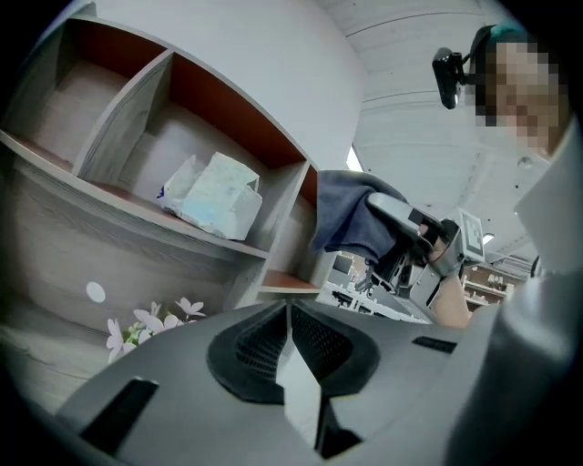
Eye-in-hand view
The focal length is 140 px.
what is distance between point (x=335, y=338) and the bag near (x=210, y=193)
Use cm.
My estimate is 20.1 cm.

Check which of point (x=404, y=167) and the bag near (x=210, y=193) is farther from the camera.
Point (x=404, y=167) lies farther out.

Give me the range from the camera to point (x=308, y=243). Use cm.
51.4 cm from the camera.

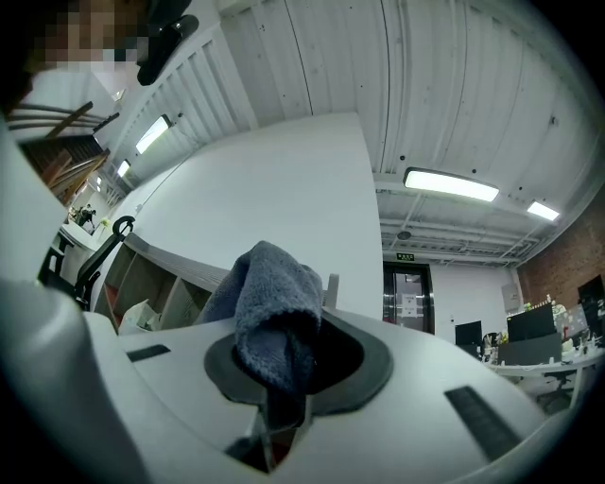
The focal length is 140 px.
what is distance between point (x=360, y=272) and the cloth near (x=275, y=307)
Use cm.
My estimate is 25.2 cm.

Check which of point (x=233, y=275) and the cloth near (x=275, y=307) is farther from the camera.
Point (x=233, y=275) lies farther out.

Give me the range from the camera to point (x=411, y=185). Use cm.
108.1 cm from the camera.

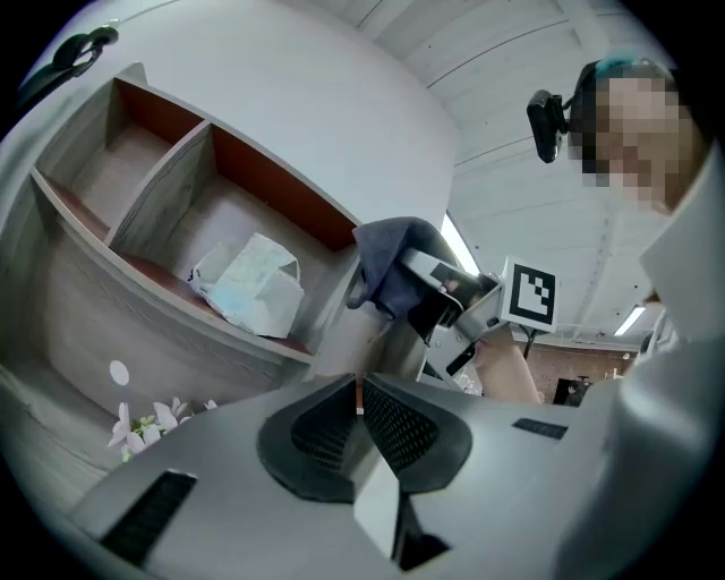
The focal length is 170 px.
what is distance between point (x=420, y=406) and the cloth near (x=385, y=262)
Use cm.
My estimate is 15.7 cm.

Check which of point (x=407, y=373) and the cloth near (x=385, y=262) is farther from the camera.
Point (x=407, y=373) lies farther out.

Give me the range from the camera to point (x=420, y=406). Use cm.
6.4 cm from the camera.

